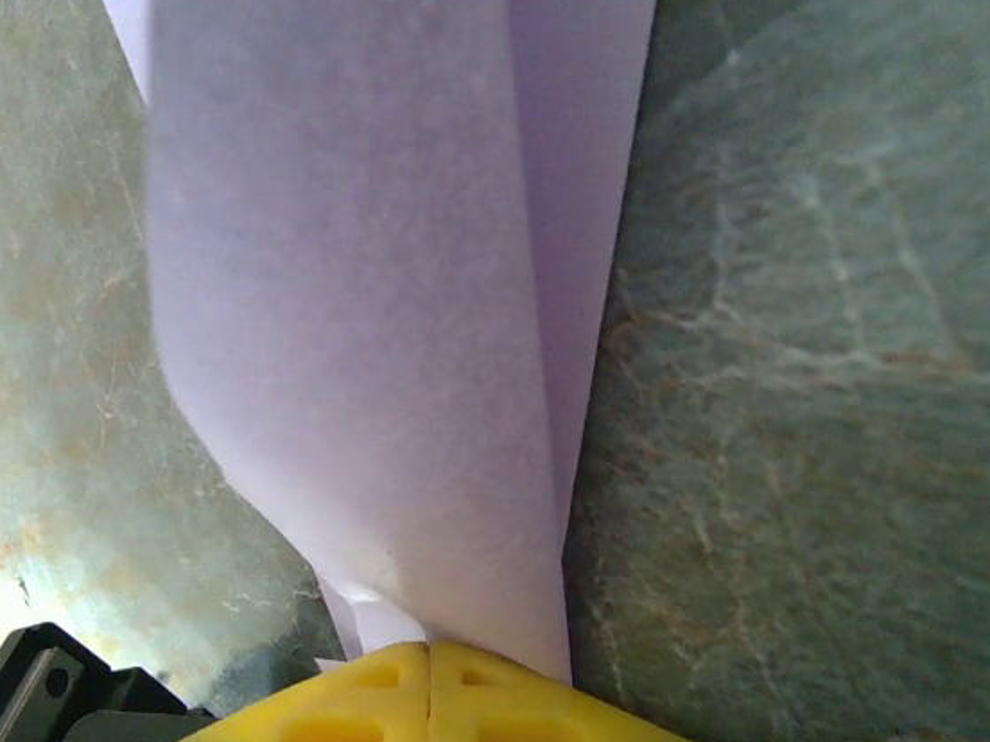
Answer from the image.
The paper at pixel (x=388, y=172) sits 6.5 cm from the gripper's fingertips.
